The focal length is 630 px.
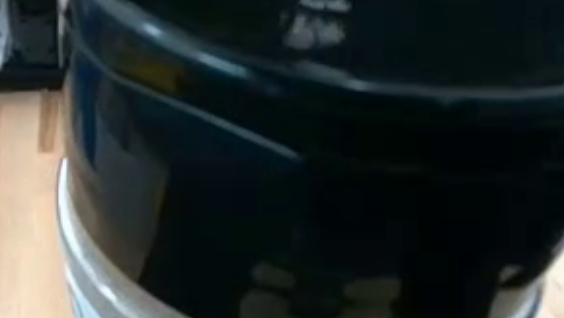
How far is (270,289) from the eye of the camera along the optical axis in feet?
0.170

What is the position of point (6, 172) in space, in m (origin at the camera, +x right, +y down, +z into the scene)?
(-0.200, 0.009, 0.439)

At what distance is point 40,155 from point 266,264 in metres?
0.448

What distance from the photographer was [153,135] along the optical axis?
0.048 m

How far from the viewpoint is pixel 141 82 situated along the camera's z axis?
0.046m

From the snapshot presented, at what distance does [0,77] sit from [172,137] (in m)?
0.532

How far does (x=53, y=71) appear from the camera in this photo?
0.536 m

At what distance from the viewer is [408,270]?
5.1 cm

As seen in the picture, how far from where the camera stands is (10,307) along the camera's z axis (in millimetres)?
337

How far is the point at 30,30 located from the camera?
0.521 m

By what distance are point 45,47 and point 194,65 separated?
533 mm

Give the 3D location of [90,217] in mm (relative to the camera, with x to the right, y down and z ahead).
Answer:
(-18, 5, 58)

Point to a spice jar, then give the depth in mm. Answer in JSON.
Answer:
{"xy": [326, 229], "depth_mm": 48}

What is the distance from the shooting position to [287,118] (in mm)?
44

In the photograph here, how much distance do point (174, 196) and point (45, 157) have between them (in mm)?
445
